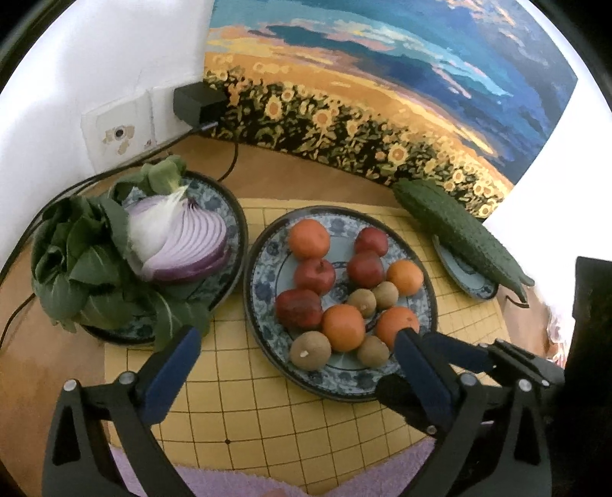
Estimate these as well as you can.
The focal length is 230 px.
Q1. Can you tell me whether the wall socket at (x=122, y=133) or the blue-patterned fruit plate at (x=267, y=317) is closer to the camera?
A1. The closer one is the blue-patterned fruit plate.

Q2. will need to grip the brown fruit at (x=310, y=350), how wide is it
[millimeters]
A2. 27 mm or so.

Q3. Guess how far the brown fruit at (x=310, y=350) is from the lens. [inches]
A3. Around 5.4 in.

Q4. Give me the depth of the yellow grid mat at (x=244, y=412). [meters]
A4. I'd estimate 0.132 m.

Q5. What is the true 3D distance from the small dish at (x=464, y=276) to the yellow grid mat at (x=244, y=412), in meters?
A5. The distance is about 0.290 m.

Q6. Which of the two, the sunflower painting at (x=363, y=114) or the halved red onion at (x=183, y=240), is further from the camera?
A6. Farther: the sunflower painting

